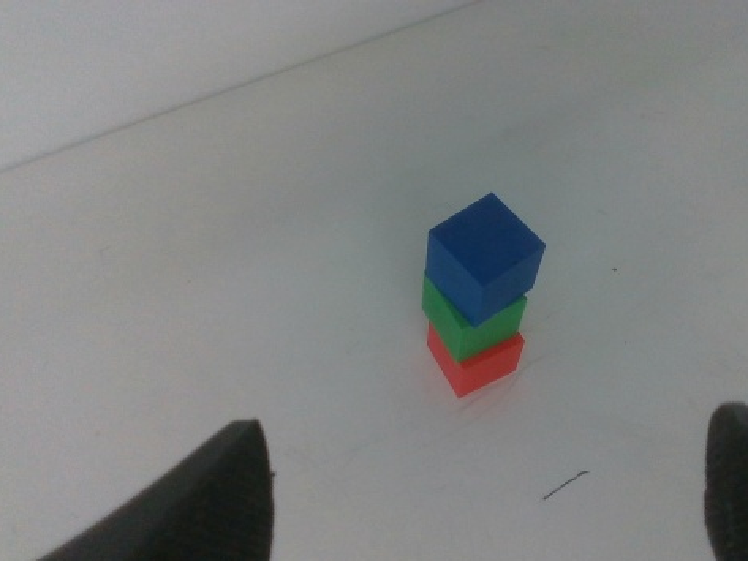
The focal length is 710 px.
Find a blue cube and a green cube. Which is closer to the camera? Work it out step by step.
Blue cube: at (483, 258), depth ≈ 40.3 cm
Green cube: at (465, 338), depth ≈ 44.8 cm
Comparison: 40.3 < 44.8
Closer to the camera: blue cube
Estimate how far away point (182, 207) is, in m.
0.608
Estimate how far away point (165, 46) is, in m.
0.585
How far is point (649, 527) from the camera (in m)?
0.484
